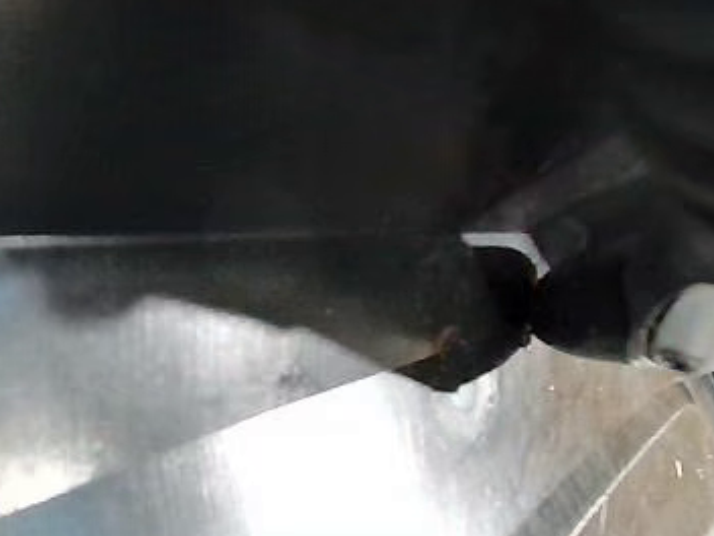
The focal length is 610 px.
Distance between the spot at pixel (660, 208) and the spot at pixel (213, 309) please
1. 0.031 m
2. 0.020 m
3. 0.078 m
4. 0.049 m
4
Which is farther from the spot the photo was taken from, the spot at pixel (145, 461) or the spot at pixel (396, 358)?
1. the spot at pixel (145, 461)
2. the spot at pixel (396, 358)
2
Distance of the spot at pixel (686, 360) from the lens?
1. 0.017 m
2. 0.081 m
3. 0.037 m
2
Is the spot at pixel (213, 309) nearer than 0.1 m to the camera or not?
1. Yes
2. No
1
